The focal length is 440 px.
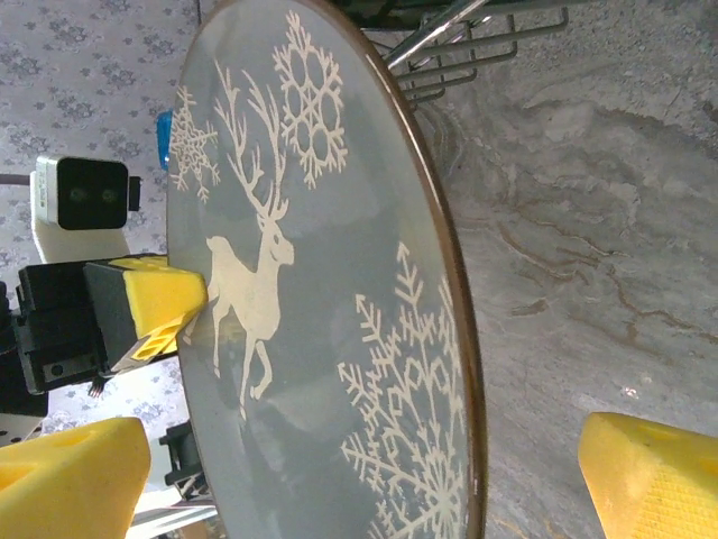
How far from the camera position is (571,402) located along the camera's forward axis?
210mm

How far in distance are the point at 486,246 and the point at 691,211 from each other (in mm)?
104

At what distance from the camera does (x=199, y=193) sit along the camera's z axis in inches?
7.83

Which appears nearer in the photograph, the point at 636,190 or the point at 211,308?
the point at 636,190

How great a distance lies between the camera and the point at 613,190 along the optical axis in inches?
7.26

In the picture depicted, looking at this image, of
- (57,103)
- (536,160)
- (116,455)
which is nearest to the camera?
(116,455)

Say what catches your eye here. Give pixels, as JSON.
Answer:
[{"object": "deer plate", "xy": [325, 314]}]

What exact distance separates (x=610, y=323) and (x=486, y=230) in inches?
3.33

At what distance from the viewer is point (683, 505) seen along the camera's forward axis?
2.61 inches

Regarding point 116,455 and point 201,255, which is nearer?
point 116,455

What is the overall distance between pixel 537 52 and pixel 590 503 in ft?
0.714

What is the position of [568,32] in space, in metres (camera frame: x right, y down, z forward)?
(0.094, -0.107, 0.196)

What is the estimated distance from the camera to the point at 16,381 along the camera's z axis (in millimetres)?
308

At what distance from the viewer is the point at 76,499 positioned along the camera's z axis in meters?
0.072

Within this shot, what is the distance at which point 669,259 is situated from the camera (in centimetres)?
16.8

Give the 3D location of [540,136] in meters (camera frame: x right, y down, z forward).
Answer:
(0.088, -0.065, 0.213)

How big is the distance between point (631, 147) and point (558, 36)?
2.58 inches

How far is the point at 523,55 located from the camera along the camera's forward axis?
0.218m
